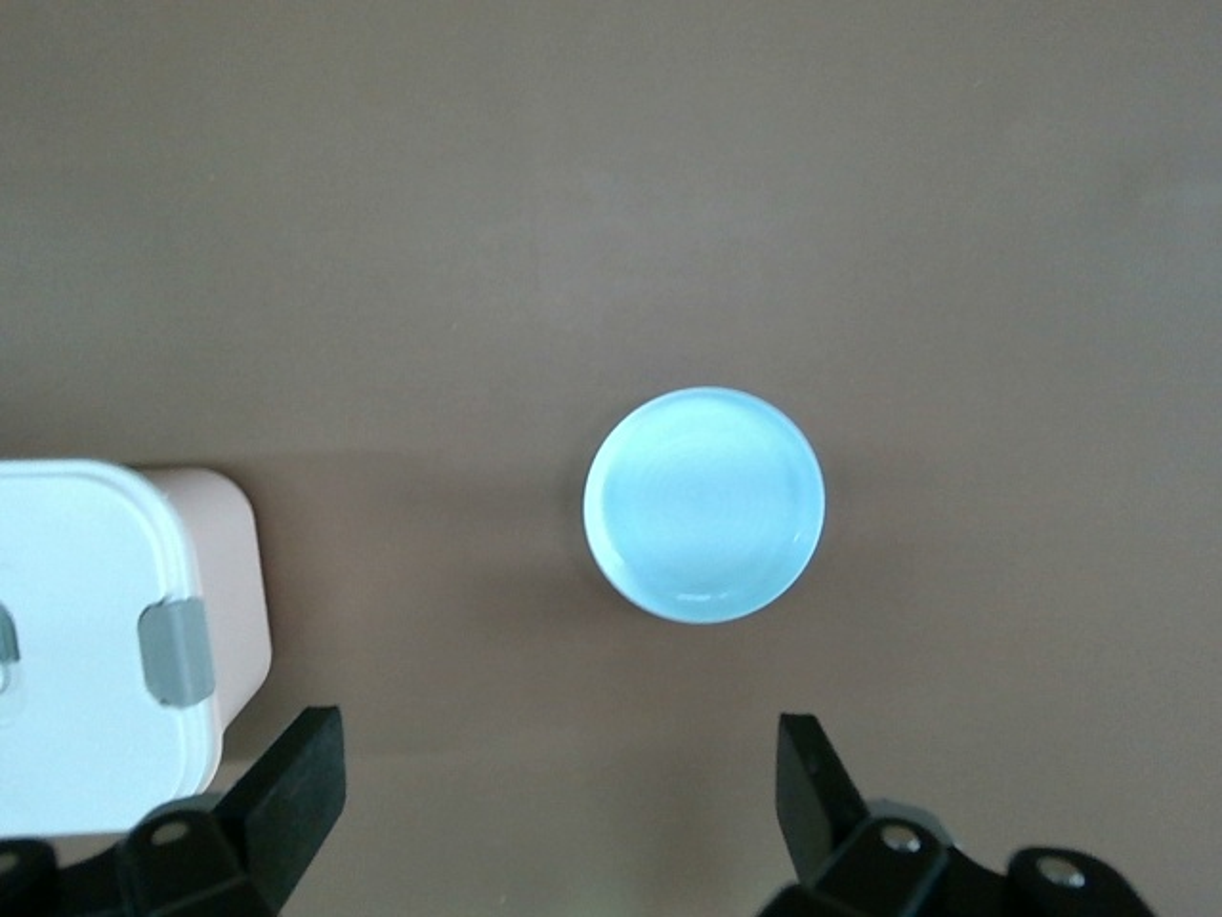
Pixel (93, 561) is 159 millimetres above the work surface.
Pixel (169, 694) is 160 millimetres above the work surface.
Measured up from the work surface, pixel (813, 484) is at 16 millimetres.
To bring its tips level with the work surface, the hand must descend 421 millimetres.
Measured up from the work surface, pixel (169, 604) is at 155 millimetres.
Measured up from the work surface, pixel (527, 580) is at 0 millimetres.
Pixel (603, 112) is 0 millimetres above the work surface.
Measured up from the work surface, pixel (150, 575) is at 157 millimetres.
